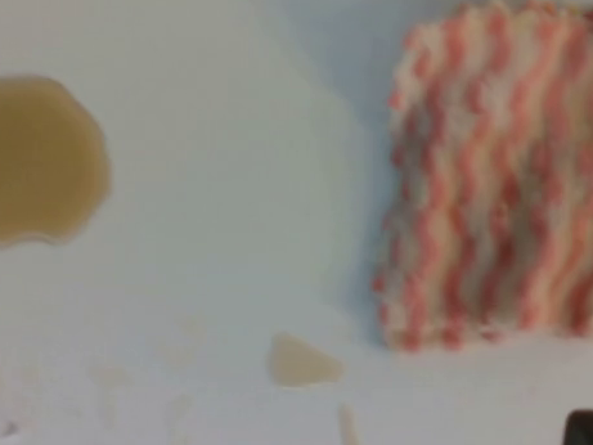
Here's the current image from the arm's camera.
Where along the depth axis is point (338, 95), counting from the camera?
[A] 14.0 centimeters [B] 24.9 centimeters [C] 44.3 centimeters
B
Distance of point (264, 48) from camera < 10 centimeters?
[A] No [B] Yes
A
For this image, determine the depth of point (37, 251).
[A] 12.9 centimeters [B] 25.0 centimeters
B
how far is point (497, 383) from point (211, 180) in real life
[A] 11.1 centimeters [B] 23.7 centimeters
A
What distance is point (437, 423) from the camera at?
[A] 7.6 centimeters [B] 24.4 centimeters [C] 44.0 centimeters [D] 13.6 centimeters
B
